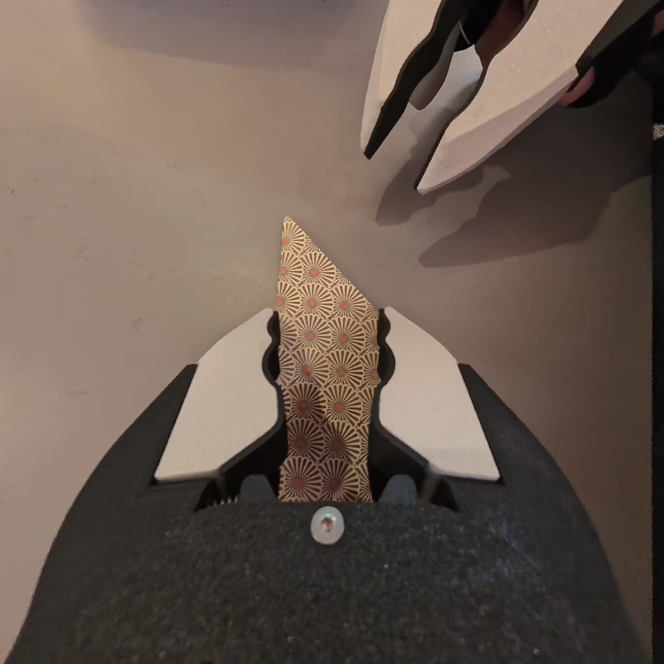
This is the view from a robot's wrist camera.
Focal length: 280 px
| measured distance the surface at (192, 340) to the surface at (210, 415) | 9.2 cm. |
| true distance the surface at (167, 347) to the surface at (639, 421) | 25.0 cm. |
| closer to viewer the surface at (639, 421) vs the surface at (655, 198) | The surface at (639, 421). |
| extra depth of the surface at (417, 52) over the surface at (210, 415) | 3.3 cm. |
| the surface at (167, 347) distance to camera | 15.1 cm. |
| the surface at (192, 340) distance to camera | 15.2 cm. |
